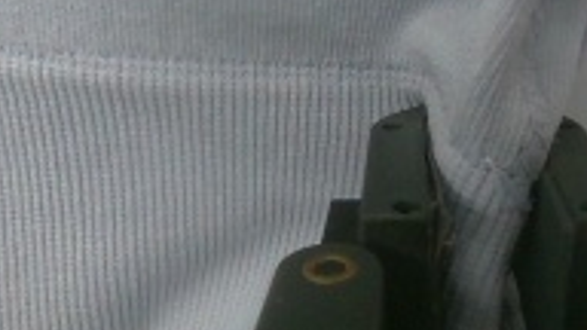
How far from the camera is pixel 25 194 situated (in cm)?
12.4

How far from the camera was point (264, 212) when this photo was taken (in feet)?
0.394

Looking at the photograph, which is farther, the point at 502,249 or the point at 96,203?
the point at 96,203

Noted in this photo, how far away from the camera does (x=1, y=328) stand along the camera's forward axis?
0.416 ft

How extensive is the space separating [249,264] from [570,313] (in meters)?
0.064

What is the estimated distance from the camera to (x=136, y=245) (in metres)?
0.123

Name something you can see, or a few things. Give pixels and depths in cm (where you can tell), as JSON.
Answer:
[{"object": "garment", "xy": [505, 163], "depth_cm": 8.1}, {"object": "ribbed hem band", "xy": [81, 224]}]

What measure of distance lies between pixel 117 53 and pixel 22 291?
0.045 metres

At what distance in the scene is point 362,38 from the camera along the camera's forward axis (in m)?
0.111

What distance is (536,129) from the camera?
82 mm

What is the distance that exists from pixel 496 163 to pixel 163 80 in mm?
62

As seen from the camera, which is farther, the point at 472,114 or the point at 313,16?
the point at 313,16

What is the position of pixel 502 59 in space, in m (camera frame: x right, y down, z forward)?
(0.027, -0.014, 0.082)

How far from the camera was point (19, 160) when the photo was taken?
0.405 ft

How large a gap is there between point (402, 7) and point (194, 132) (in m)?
0.042

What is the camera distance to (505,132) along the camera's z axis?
0.266 ft

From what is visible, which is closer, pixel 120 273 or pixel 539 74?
pixel 539 74

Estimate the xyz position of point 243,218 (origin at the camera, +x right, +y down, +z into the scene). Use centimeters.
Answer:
(-0.8, 0.9, 12.1)
